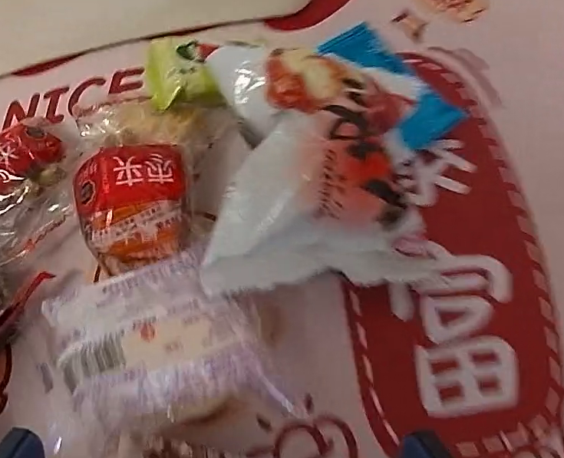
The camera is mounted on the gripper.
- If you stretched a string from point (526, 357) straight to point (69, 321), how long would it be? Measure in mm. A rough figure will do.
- 176 mm
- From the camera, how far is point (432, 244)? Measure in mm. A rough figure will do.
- 193 mm
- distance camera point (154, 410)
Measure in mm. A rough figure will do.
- 125 mm
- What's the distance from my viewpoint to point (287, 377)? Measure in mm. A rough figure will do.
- 170 mm
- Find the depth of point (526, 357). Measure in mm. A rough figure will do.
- 169 mm
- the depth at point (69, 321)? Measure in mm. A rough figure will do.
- 144 mm
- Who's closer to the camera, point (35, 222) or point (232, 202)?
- point (232, 202)
